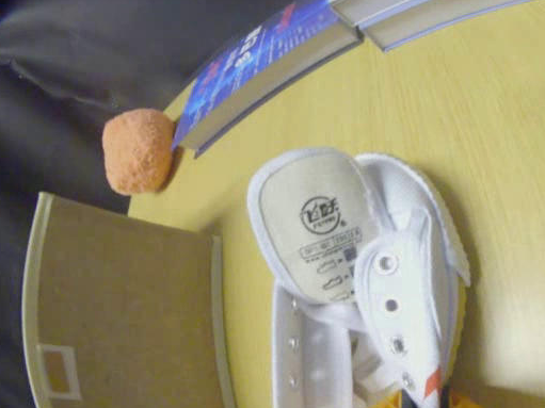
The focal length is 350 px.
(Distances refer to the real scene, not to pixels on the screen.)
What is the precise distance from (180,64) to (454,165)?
2.478 ft

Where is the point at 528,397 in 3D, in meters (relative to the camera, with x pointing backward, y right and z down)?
(-0.103, 0.109, 0.102)

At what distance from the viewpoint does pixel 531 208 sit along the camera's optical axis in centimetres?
13.3

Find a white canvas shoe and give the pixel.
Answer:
[366,294]

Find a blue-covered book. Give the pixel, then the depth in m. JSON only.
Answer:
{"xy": [259, 64], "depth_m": 0.347}

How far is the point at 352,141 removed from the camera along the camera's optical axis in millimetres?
244

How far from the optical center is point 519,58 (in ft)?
0.54

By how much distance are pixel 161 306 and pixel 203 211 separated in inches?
5.88

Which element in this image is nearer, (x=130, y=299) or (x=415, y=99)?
(x=415, y=99)

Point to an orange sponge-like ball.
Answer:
(138, 149)

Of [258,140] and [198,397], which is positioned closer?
[198,397]

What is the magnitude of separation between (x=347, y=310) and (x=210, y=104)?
33.4 centimetres

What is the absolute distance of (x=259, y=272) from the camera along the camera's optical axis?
27.9cm

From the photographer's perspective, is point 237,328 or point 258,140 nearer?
point 237,328

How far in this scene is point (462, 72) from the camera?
0.19 meters

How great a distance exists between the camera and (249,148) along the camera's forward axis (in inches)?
14.03

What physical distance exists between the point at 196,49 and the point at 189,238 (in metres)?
0.60

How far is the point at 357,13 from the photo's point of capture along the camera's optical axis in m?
0.24

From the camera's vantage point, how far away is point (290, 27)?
1.133ft

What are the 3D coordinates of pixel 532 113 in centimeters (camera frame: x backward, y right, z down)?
(-14.7, 13.1, -6.5)
